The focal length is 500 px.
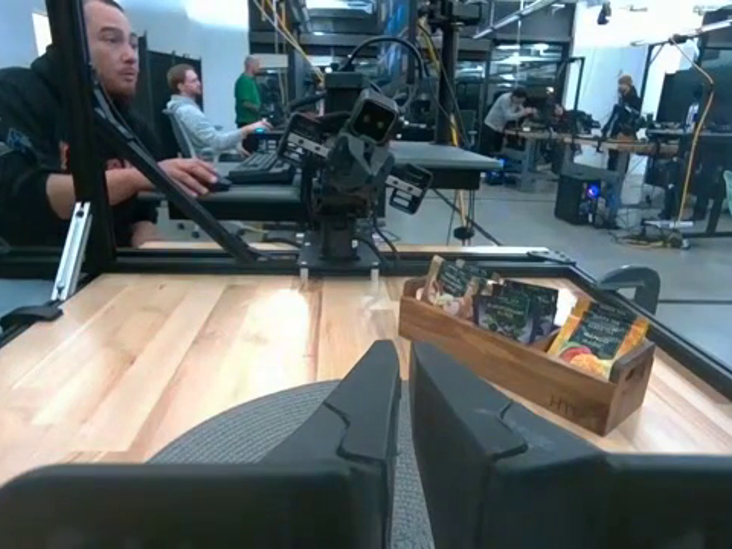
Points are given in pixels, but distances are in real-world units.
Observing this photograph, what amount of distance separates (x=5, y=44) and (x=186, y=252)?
4959mm

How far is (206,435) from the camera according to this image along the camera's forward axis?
38.2 centimetres

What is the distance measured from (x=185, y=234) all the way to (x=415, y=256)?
16.93 inches

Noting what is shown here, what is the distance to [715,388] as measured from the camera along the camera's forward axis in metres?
0.479

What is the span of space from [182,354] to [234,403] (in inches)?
4.50

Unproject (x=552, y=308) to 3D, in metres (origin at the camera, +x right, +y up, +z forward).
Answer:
(0.179, -0.033, 0.477)

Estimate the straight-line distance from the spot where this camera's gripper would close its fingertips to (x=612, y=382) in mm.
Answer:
346

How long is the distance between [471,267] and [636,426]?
0.216 meters

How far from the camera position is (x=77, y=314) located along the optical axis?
0.591m

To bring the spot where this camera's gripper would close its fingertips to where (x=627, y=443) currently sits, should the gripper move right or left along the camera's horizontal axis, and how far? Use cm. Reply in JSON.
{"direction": "right", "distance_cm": 20.1}

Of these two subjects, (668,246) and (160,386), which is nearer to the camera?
(160,386)

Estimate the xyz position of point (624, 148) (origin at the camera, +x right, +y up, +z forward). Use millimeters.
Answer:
(2521, 1230, 4839)

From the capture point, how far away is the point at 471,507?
7.1 centimetres

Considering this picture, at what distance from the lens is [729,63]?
4668 millimetres

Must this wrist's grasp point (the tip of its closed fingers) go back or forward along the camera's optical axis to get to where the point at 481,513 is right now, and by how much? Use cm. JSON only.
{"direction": "back", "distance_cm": 4.2}

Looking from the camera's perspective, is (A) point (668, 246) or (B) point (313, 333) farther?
(A) point (668, 246)

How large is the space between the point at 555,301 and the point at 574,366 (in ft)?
0.273

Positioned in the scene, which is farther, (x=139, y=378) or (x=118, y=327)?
(x=118, y=327)

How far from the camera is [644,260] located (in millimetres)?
3983

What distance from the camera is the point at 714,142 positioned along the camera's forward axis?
4.502 m

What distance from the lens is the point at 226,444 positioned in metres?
0.371

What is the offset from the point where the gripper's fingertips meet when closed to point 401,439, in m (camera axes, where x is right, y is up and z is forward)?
(0.019, -0.109, 0.275)

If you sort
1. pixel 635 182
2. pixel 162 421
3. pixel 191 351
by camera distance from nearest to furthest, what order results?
pixel 162 421 < pixel 191 351 < pixel 635 182

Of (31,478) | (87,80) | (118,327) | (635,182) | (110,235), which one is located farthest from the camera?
(635,182)

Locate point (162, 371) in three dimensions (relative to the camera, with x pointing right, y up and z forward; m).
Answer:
(-0.198, -0.094, 0.475)

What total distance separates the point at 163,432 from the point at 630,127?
18.213ft

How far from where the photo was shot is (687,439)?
40.2cm
